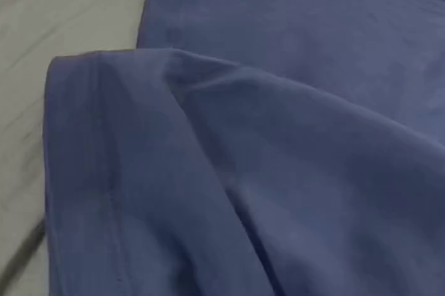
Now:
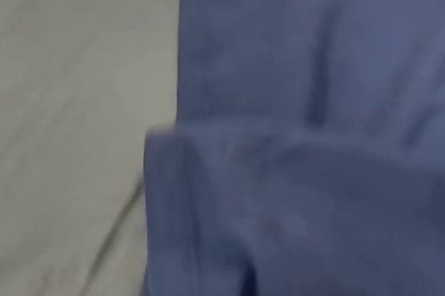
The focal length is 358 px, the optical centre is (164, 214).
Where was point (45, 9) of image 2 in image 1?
out of view
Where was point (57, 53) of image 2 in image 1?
out of view
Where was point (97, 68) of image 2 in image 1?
out of view
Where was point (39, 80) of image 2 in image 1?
out of view
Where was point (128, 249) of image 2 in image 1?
out of view
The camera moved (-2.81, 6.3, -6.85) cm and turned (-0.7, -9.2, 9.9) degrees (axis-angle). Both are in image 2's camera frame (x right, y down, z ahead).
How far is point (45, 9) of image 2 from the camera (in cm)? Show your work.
Same point in image 1: out of view, so can't triangulate
Estimated depth ~ 25.8 cm
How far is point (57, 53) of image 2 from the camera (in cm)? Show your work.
Same point in image 1: out of view, so can't triangulate
Estimated depth ~ 22.9 cm
